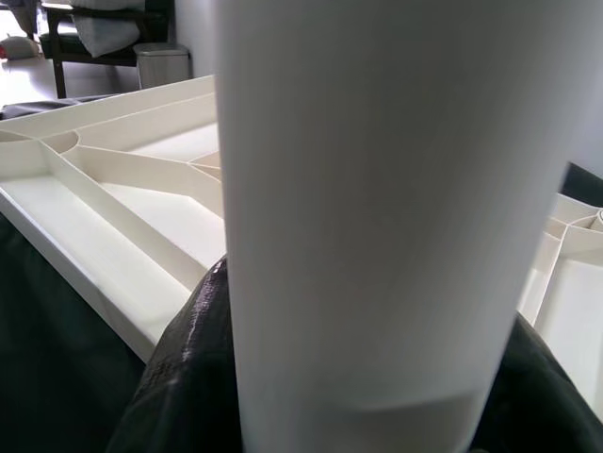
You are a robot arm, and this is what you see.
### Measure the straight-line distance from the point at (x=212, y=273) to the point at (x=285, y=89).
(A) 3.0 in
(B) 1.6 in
(B) 1.6 in

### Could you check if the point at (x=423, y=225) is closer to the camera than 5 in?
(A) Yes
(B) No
(A) Yes

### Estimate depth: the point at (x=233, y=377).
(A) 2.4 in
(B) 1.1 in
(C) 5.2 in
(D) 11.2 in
(A) 2.4 in

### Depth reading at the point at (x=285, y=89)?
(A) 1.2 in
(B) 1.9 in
(B) 1.9 in

